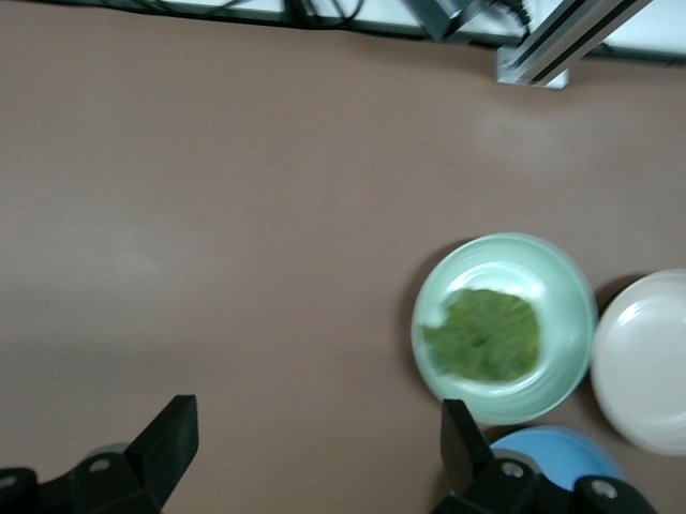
Depth estimate for the spot at x=424, y=342, please. Report lengths in cm. Return JSON. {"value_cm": 43.9}
Depth estimate for the spot at x=338, y=424, please. Report lengths in cm. Return JSON. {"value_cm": 42.4}
Depth estimate for the spot at x=338, y=396, please. Report lengths in cm. Return JSON. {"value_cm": 42.6}
Depth estimate for the spot at x=30, y=172, please. Report lengths in cm. Return JSON. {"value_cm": 40.3}
Depth estimate for the spot at x=329, y=161, please. Report lengths in cm. Return JSON. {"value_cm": 43.9}
